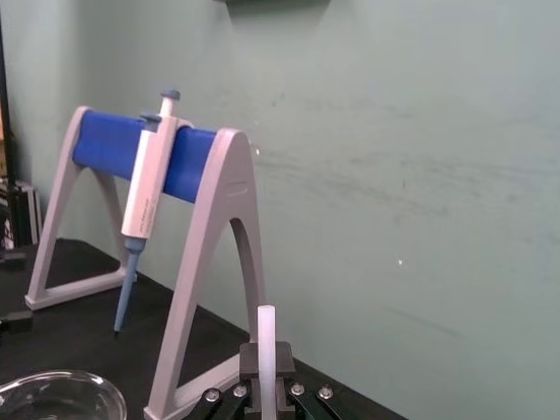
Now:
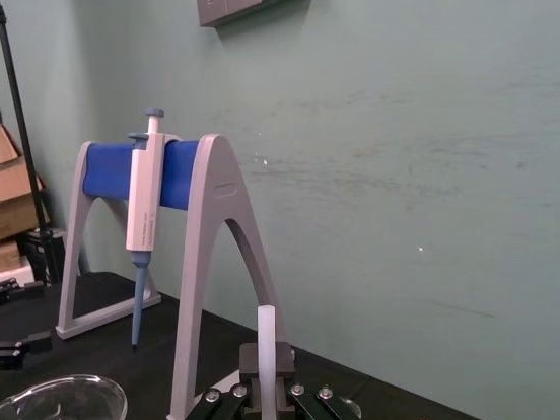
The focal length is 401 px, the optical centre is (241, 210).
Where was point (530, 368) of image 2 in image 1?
[482, 387]
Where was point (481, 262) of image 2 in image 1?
[456, 283]
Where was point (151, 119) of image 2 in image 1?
[166, 100]
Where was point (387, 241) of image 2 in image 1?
[368, 250]
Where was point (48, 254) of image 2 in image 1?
[14, 211]
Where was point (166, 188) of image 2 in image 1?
[172, 175]
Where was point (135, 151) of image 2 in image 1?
[145, 132]
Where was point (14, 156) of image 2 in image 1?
out of view
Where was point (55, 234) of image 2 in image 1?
[21, 189]
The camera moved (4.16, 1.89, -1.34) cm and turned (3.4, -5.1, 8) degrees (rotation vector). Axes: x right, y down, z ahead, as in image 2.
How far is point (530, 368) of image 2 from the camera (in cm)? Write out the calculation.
Same point in image 1: (482, 387)
Lens distortion: small
With the camera's turn undone = (482, 387) rotated by (-3.4, 5.1, -8) degrees = (568, 387)
Disparity in x = 568 - 530 = 38 px
Pixels from centre = 568 - 241 = 327 px
Depth = (focal length * move right - pixels from centre * move ahead) / disparity = (401 * 4.16 - 327 * (-1.34)) / 38 = (1668.16 - (-438.18)) / 38 = 2106.34 / 38 = 55.4 cm
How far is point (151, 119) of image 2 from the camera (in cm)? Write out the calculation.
Same point in image 1: (166, 100)
Lens distortion: small
With the camera's turn undone = (166, 100) rotated by (-3.4, 5.1, -8) degrees = (191, 135)
Disparity in x = 191 - 151 = 40 px
Pixels from centre = 191 - 241 = -50 px
Depth = (focal length * move right - pixels from centre * move ahead) / disparity = (401 * 4.16 - (-50) * (-1.34)) / 40 = (1668.16 - 67) / 40 = 1601.16 / 40 = 40.0 cm
